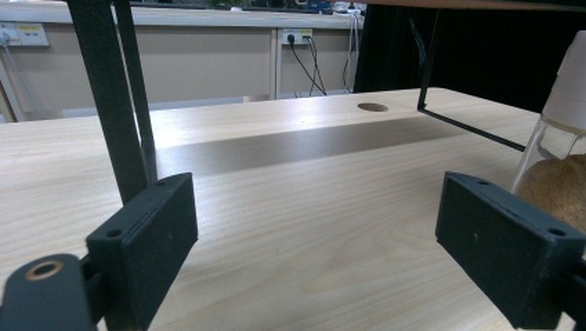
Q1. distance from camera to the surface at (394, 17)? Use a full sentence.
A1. The estimated depth of the surface at (394, 17) from the camera is 115.7 cm.

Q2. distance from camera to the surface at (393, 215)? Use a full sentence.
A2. The estimated depth of the surface at (393, 215) from the camera is 25.0 cm.

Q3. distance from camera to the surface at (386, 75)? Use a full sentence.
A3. The estimated depth of the surface at (386, 75) from the camera is 124.9 cm.

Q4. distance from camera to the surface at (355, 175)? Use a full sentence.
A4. The estimated depth of the surface at (355, 175) from the camera is 30.8 cm.

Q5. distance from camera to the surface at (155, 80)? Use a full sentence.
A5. The estimated depth of the surface at (155, 80) from the camera is 128.1 cm.

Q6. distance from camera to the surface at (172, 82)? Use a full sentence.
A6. The estimated depth of the surface at (172, 82) from the camera is 130.5 cm.

